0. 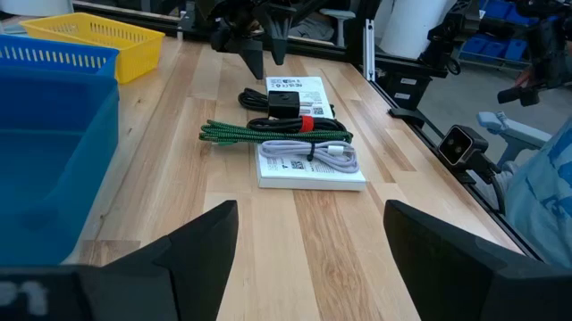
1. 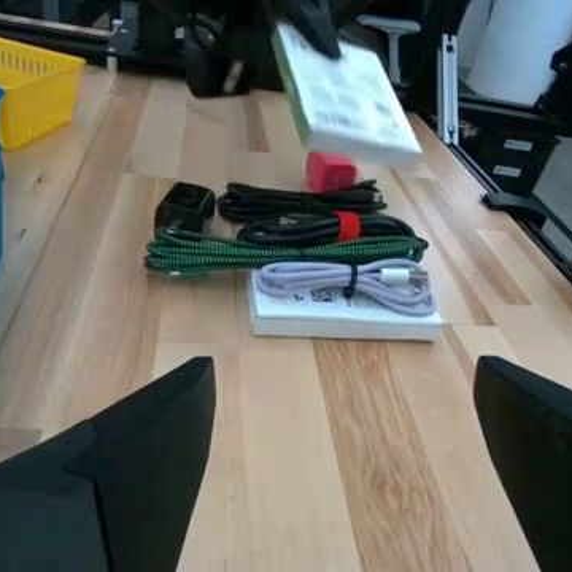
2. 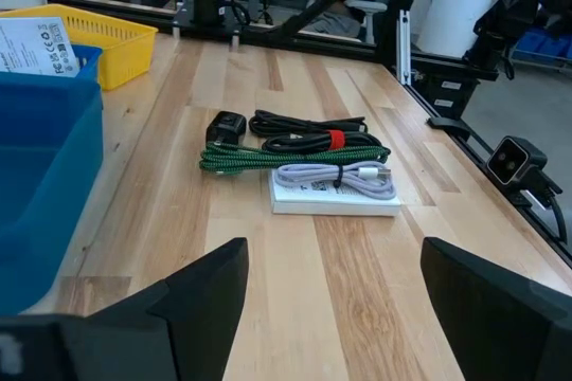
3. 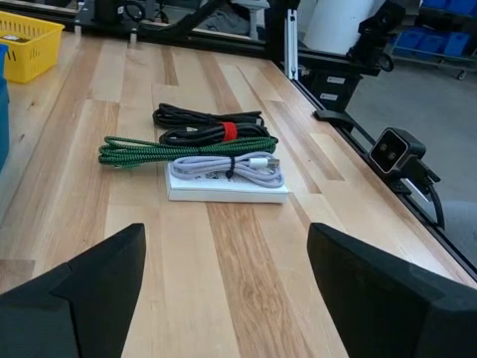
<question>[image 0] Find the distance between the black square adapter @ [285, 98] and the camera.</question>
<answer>39.0 cm</answer>
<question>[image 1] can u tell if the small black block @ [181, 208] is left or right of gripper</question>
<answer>left</answer>
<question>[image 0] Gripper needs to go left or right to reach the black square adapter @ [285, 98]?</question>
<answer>left</answer>
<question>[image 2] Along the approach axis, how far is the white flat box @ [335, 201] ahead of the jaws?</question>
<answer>20.5 cm</answer>
